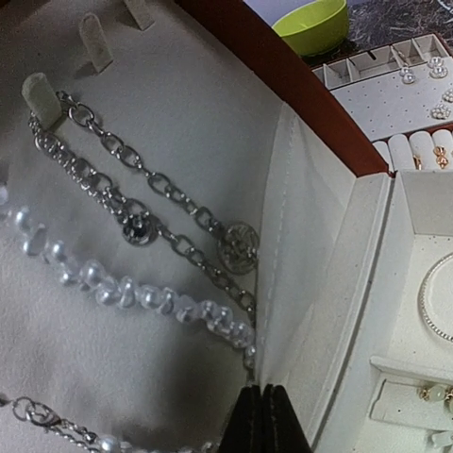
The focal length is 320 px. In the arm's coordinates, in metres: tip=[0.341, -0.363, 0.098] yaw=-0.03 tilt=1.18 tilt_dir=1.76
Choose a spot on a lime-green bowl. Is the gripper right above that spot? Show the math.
Lime-green bowl: at (315, 27)
Going straight down, the gripper lands at: (338, 417)
Offset right in the image ≈ 0.065 m, after correcting for the viewing angle (in raw pixels, the point is left of the landing spot)
Offset up in the image ≈ 0.376 m
Image right, in the arm's axes = (cos(yaw), sin(yaw)) = (cos(-0.03), sin(-0.03)) = (1.000, -0.030)
Image up, in the arm's axes = (-sin(yaw), cos(yaw)) = (0.030, 1.000)
Move = offset right * image right + offset up * image up = 0.065 * (1.000, -0.030) + 0.376 * (0.030, 1.000) = (0.076, 0.374) m
Goal = tip + move = (0.341, -0.363) + (0.076, 0.374) = (0.417, 0.011) m
Length of the move = sqrt(0.076^2 + 0.374^2) = 0.382 m
Lined up (within 0.02 m)? 0.382 >= 0.02, so no
